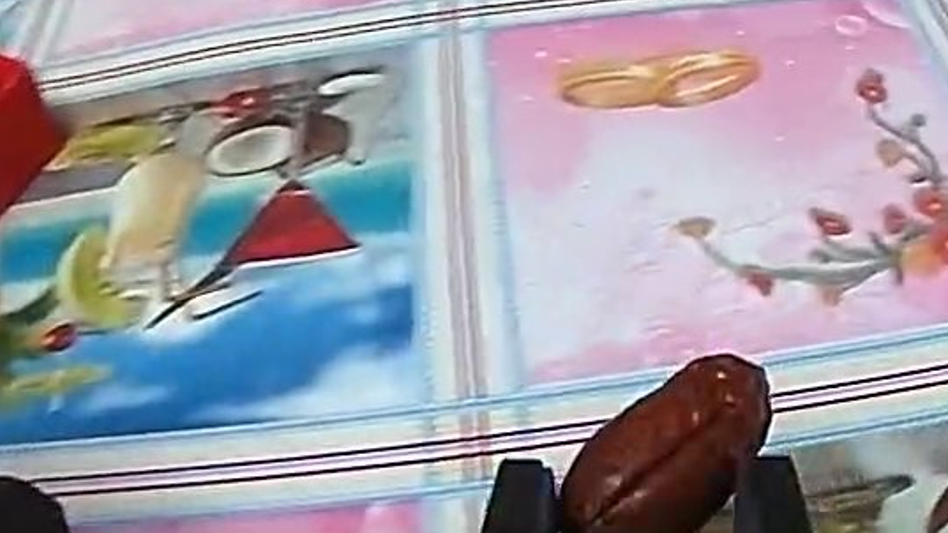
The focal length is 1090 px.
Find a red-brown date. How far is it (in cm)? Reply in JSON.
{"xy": [643, 487], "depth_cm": 11.4}
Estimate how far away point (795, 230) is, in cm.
23.9
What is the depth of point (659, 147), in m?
0.259
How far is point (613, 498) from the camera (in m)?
0.114
